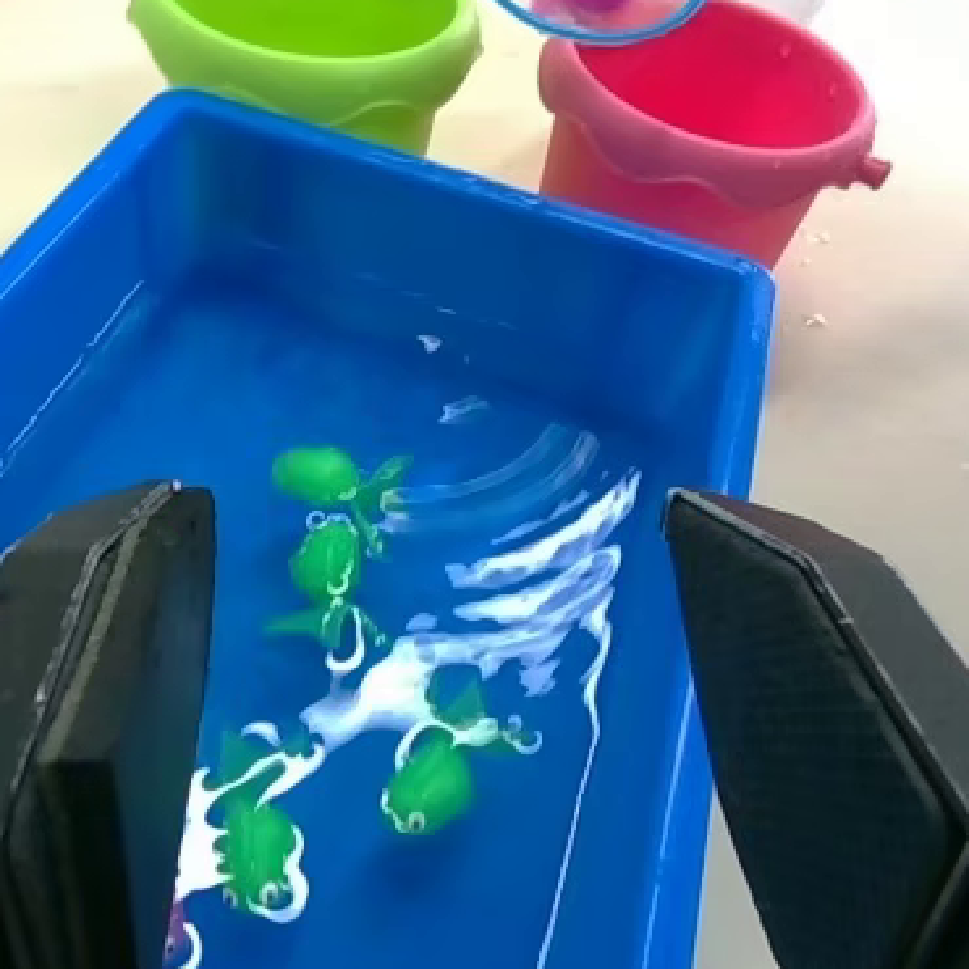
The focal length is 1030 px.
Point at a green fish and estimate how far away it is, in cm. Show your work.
Pixel: (260, 839)
Edge pixels: (249, 911), (260, 804)
Apparent span = √((260 - 249)² + (911 - 804)²) = 108 px
Real span ≈ 2.1 cm
Depth = focal length × real span / apparent span = 1030 × 2.1 / 108 = 20.0 cm
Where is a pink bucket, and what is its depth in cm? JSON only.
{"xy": [737, 77], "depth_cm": 37.1}
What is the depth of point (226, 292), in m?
0.336
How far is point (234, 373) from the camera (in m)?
0.319
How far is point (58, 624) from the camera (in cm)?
6.6
